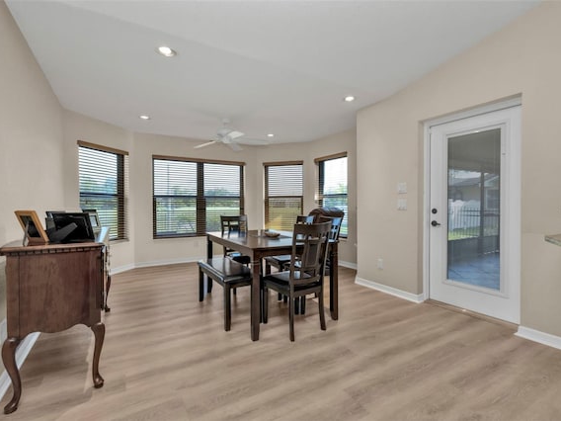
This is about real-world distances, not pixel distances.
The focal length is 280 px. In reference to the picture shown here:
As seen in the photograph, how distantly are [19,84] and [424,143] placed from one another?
13.3 ft

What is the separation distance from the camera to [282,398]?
1750mm

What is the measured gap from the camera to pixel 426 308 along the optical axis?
325 cm

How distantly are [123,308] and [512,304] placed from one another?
4140 millimetres

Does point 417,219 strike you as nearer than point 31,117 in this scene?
No

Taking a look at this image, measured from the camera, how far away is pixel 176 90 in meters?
3.51

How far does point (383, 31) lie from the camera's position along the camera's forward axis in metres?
2.48

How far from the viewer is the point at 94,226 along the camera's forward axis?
10.3ft

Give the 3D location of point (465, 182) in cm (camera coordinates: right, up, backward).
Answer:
(205, 31, -315)

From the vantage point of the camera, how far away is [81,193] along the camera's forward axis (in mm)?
4581

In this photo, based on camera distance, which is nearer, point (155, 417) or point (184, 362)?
point (155, 417)

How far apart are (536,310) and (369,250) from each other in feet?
6.41

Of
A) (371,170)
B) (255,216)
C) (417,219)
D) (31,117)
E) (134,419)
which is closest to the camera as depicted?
(134,419)

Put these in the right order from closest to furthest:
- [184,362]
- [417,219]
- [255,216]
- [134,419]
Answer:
1. [134,419]
2. [184,362]
3. [417,219]
4. [255,216]

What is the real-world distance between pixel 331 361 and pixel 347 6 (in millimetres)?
2697

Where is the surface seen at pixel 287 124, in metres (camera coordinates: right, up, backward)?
(0.13, 1.50, -4.95)

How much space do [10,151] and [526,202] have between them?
4.24m

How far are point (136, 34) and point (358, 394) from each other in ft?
10.4

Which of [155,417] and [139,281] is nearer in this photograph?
[155,417]

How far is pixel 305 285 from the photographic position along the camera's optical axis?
2705mm

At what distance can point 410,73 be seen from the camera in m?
3.27

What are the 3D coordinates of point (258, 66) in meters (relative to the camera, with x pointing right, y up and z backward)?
(-0.23, 1.50, -2.97)

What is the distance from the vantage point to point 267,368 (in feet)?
6.84
